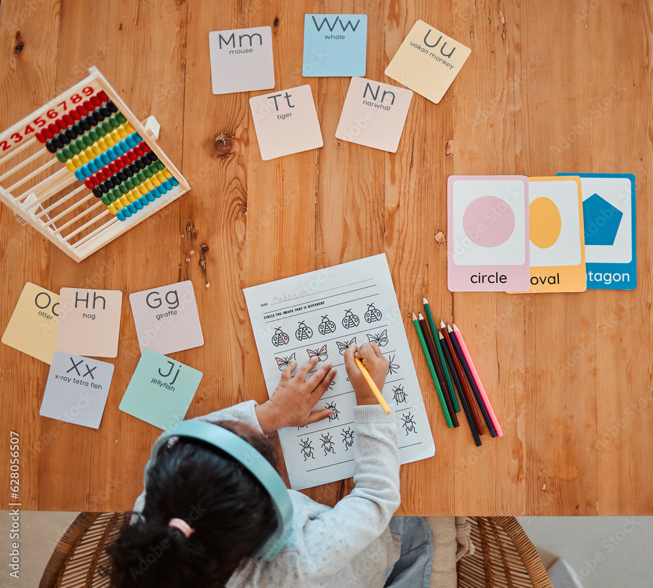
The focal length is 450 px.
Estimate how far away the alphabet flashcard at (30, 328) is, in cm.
89.3
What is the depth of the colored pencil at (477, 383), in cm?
87.0
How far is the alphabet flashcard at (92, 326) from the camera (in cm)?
89.0
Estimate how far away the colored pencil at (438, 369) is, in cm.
86.7
